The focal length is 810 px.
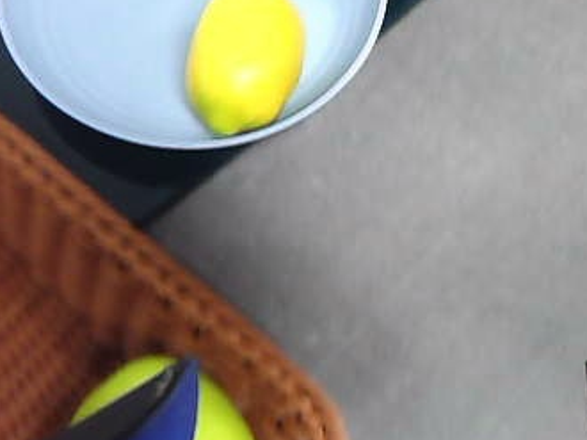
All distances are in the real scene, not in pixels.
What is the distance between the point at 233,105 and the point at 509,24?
0.179 m

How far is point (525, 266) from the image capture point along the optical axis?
402 mm

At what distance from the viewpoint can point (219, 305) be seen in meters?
0.334

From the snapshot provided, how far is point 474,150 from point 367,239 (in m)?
0.079

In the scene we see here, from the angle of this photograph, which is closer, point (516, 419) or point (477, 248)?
point (516, 419)

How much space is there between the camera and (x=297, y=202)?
1.380ft

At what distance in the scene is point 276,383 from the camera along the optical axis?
31.8 centimetres

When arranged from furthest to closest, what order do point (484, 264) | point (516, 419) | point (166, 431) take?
point (484, 264), point (516, 419), point (166, 431)

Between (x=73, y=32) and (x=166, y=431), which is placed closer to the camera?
(x=166, y=431)

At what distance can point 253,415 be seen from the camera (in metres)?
0.333

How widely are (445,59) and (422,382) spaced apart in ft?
0.611

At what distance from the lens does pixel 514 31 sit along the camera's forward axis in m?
0.461

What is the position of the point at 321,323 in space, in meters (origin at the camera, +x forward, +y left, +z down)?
(0.394, -0.013, 0.050)

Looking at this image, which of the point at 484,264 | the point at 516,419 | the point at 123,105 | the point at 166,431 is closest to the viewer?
the point at 166,431

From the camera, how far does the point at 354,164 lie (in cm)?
42.9

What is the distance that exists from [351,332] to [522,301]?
87 millimetres

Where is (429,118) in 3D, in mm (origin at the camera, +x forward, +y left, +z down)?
(439, -75, -56)

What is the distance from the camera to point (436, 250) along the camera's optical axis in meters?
0.407

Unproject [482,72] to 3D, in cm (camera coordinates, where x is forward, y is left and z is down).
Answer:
(45.0, -10.7, -8.4)

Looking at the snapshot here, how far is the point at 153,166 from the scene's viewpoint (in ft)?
1.400

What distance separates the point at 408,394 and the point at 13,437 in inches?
6.83

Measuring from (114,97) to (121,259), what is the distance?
12.4 cm

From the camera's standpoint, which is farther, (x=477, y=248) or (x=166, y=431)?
(x=477, y=248)
